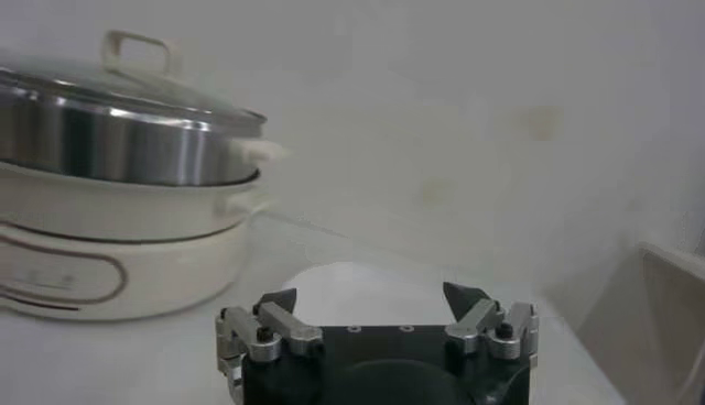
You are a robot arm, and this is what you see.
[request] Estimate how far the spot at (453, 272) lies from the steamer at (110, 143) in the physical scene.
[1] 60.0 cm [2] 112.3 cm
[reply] 1
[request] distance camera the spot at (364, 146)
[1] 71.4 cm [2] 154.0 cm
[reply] 1
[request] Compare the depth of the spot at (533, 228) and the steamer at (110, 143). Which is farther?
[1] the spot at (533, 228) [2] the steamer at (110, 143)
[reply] 1
